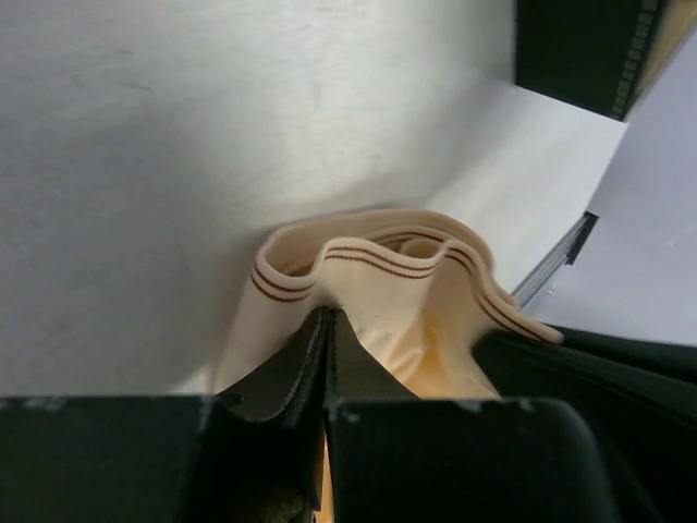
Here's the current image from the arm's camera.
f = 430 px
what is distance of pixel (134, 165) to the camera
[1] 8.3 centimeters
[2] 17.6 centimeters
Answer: [1] 8.3 centimeters
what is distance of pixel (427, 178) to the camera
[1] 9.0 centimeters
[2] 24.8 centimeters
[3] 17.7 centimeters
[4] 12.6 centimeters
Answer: [3] 17.7 centimeters
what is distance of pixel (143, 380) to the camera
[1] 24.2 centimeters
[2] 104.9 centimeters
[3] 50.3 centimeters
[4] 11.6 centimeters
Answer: [4] 11.6 centimeters
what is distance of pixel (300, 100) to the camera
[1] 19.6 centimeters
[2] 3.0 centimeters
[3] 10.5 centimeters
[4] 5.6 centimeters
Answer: [3] 10.5 centimeters
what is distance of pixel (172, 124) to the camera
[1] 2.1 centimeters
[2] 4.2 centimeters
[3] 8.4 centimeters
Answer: [3] 8.4 centimeters
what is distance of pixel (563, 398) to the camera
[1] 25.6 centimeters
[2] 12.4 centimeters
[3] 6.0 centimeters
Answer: [2] 12.4 centimeters
